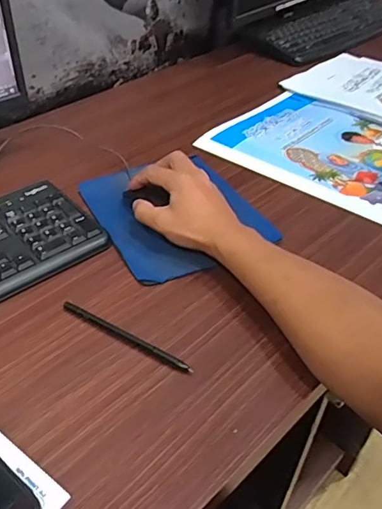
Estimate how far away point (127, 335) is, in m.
0.434
